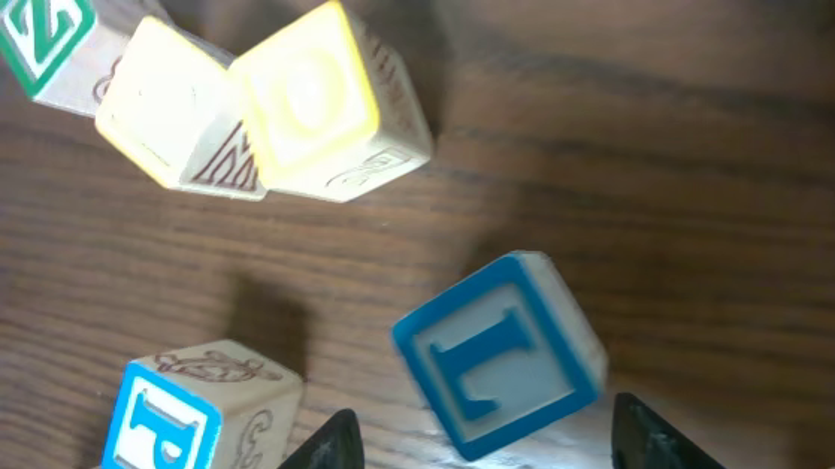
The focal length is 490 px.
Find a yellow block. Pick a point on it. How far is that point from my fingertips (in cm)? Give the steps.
Where the fingertips would meet: at (472, 444), depth ≈ 9.5 cm
Yellow block: at (339, 136), depth ≈ 9.6 cm
Forward = object depth − fingertip depth = 9.6 − 9.5 = 0.1 cm
Right of the fingertips ≈ -2.6 cm
Down from the fingertips ≈ -6.1 cm
Total distance = √(forward² + right² + down²) = √(0.1² + (-2.6)² + (-6.1)²) = 6.6 cm
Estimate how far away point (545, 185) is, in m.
0.115
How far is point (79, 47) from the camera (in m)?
0.117
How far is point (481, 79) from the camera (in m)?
0.119
